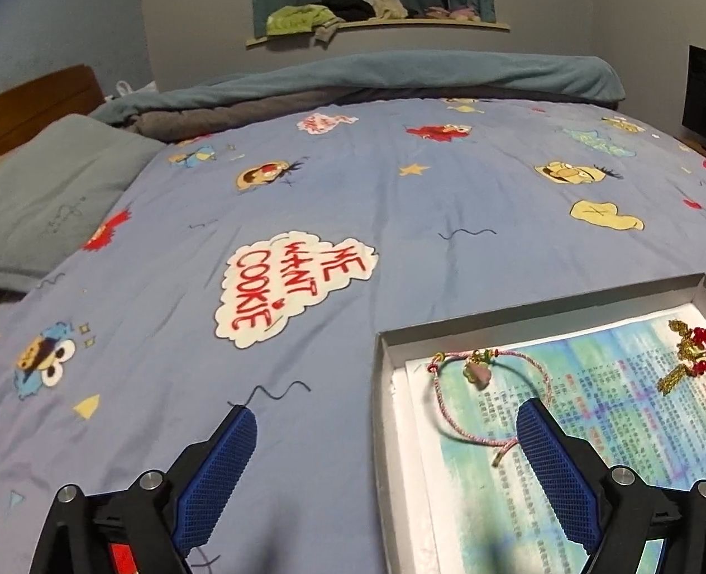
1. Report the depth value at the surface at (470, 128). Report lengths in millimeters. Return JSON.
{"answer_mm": 620}
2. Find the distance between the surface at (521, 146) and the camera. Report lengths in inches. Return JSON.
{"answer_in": 20.4}
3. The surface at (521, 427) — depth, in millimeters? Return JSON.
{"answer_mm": 101}
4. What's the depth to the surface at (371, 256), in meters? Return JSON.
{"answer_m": 0.319}
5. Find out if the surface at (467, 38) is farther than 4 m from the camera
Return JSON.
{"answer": false}
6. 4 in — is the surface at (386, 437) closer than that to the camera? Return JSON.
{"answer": false}
